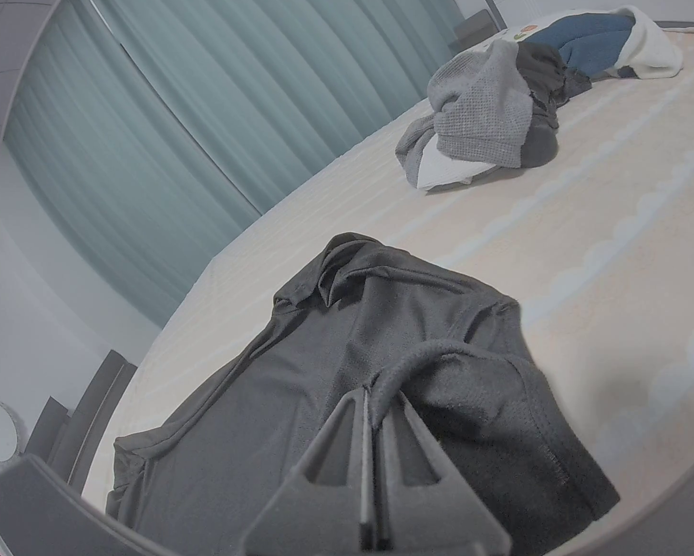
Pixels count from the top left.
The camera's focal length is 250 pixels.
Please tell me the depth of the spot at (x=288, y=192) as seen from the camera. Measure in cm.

I'd estimate 144.8 centimetres.

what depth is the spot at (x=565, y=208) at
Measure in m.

0.135 metres.

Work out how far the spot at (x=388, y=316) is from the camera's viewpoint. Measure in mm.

The camera is 168 millimetres from the spot at (x=388, y=316).

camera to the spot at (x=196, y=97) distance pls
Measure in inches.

That's 42.5 inches.

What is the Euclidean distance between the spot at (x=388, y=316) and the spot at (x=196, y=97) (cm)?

My estimate is 164.8 centimetres.

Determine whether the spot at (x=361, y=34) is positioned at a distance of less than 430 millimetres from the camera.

nope

